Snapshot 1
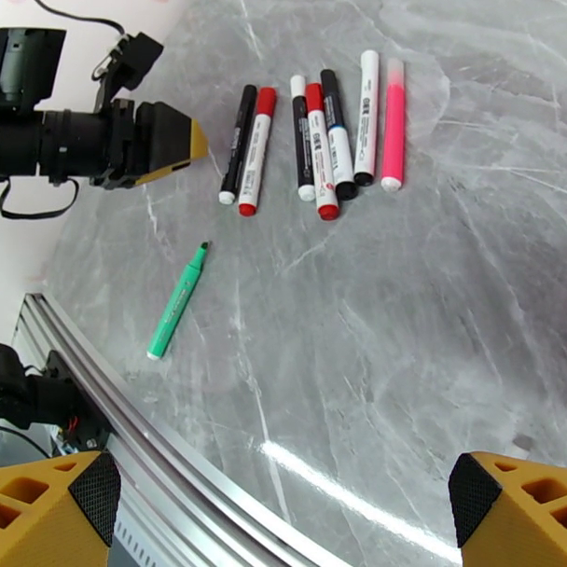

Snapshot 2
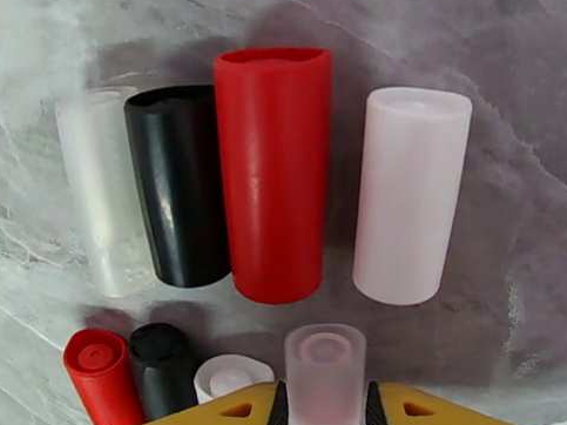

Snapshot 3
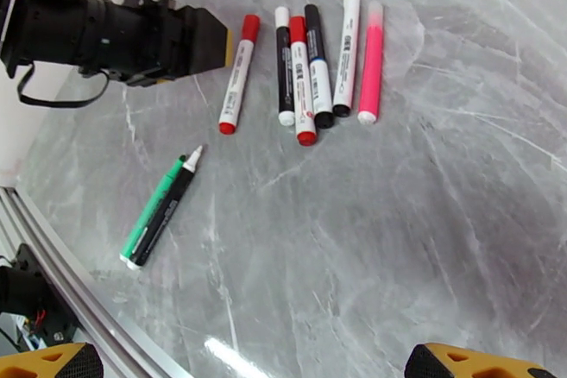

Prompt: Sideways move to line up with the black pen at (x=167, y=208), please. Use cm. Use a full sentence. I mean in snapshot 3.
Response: The side offset from the fingertips to the black pen at (x=167, y=208) works out to 8.3cm to the left.

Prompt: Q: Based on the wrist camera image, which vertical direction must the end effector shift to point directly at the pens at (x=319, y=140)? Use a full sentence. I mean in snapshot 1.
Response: For the jaws to point directly at the pens at (x=319, y=140), the camera frame direction is up.

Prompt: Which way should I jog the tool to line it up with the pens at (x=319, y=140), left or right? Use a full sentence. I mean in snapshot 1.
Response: To grasp the pens at (x=319, y=140), the jaws have to slide right.

